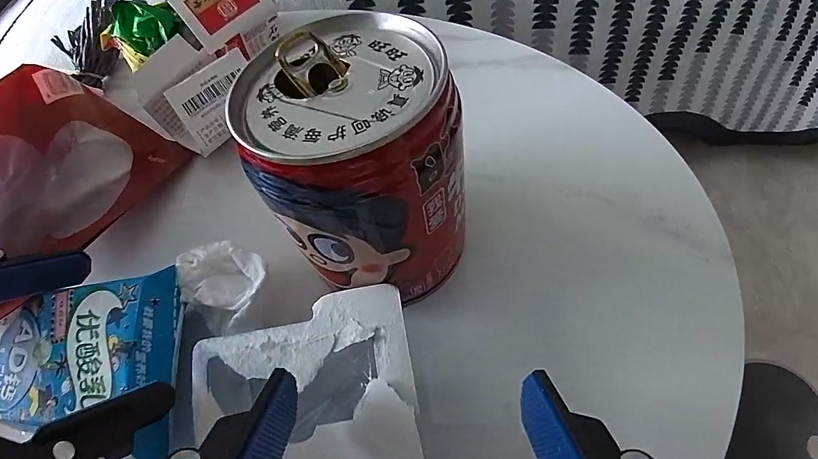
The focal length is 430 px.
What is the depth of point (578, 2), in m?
0.36
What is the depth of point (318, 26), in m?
0.11
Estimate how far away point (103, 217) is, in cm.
18.5
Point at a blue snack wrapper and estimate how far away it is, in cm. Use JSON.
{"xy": [76, 348], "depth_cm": 13.3}
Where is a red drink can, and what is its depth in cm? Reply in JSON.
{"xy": [344, 121], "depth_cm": 9.7}
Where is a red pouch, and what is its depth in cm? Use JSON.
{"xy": [56, 162], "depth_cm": 16.4}
